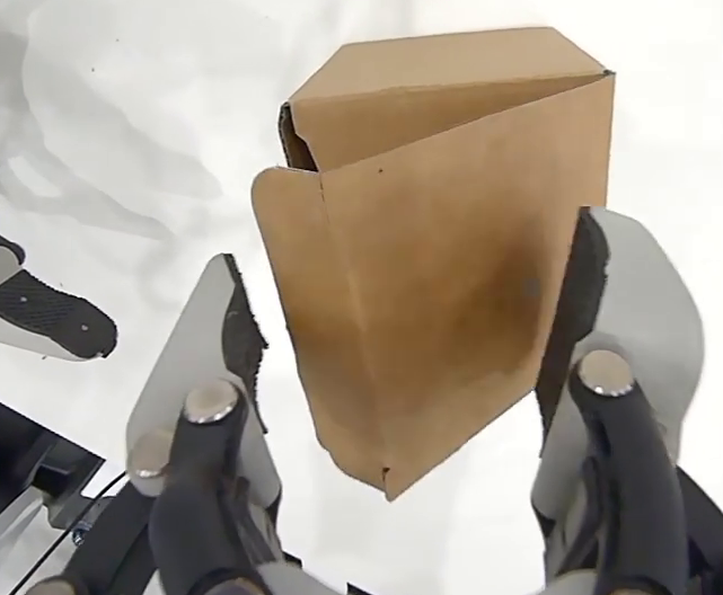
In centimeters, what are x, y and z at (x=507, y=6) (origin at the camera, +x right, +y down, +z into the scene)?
(5.0, -10.5, 18.1)

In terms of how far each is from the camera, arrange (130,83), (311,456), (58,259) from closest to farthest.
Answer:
(130,83), (58,259), (311,456)

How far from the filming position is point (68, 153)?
244mm

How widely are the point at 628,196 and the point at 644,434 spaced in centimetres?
16.9

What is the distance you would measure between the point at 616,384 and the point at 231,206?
20.2 cm

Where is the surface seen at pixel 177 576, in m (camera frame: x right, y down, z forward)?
(-0.022, 0.033, 0.069)

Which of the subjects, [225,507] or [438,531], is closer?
[225,507]

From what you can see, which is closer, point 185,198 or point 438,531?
point 185,198

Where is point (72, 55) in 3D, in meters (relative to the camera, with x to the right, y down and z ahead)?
(-0.114, -0.095, 0.220)

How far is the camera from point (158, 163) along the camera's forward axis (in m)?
0.240

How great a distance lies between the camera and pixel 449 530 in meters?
0.356

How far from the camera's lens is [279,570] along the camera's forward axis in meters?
0.067

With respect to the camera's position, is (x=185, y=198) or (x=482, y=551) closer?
(x=185, y=198)

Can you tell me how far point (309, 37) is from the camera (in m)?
0.200

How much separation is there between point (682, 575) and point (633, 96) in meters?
0.183

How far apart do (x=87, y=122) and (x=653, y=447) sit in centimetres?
24.3

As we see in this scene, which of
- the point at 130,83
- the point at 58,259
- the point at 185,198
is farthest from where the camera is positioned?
the point at 58,259

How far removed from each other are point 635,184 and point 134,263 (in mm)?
231

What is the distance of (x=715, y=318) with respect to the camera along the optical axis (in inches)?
9.36

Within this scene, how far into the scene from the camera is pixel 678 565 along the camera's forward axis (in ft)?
0.198

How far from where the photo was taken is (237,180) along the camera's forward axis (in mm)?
239

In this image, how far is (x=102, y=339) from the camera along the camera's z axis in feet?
0.665
